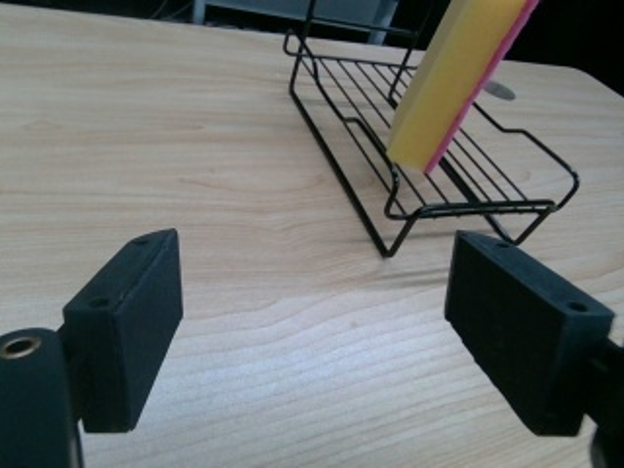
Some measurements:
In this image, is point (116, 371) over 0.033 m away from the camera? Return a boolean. True
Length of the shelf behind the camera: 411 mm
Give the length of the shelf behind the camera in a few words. 411 mm
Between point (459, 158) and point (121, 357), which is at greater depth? point (459, 158)
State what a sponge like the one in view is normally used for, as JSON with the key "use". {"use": "cleaning dishes and surfaces"}
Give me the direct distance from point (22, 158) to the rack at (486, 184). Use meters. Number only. 0.334
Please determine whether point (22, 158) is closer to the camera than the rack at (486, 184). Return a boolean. True
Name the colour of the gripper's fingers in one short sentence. The gripper's fingers are black.
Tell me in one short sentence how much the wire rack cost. The photo can't show what the wire rack cost.
